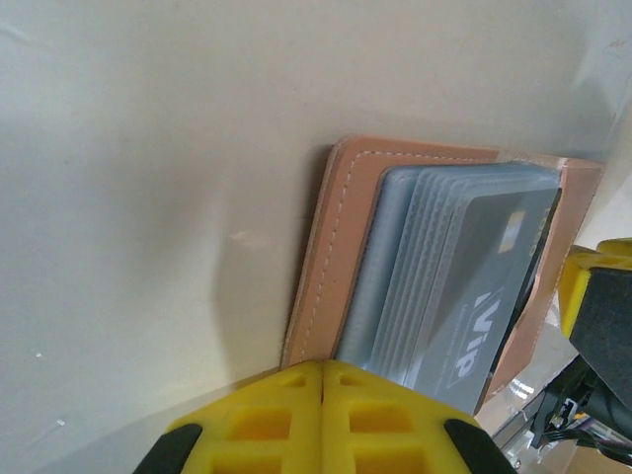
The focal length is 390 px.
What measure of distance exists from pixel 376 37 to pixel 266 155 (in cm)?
3.1

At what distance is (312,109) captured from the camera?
67 millimetres

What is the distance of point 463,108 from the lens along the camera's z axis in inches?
3.75

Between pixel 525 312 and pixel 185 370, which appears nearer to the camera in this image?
pixel 185 370

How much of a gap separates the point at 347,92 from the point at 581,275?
13.9 centimetres

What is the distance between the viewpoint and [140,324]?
61 millimetres

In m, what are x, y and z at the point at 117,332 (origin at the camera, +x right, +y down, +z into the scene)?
(-0.031, 0.015, 0.059)

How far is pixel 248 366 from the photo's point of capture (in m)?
0.080

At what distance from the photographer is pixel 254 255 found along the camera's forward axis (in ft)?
0.231

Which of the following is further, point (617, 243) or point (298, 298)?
point (617, 243)

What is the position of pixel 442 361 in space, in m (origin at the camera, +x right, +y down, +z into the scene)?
(0.033, 0.033, 0.102)

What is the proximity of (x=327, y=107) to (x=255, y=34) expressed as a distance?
18 millimetres

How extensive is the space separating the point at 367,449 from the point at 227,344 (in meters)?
0.032

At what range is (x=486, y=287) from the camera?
10.3 cm

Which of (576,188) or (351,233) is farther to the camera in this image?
(576,188)

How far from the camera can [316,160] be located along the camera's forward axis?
0.072 meters

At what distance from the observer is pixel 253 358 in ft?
0.263

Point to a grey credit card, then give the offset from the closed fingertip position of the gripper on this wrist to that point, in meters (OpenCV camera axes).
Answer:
[494, 286], offset (0.047, -0.021, 0.013)
